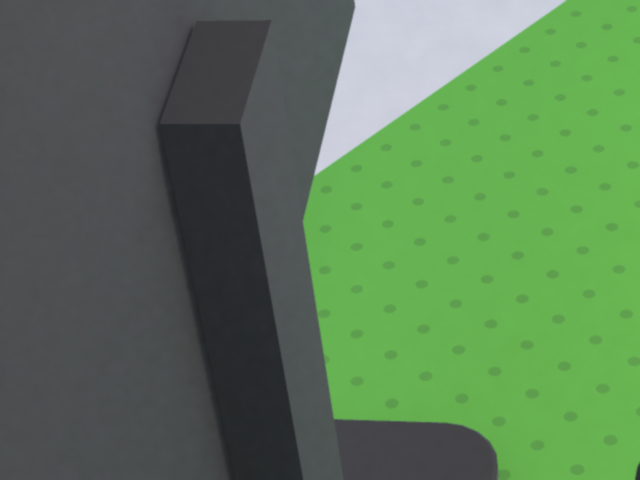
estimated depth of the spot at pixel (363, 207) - 0.95m
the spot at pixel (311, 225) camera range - 0.95m
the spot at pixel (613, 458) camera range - 0.80m
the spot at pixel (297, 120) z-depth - 0.76m
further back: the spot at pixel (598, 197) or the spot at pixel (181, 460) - the spot at pixel (598, 197)
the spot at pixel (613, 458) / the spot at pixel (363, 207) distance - 0.22m
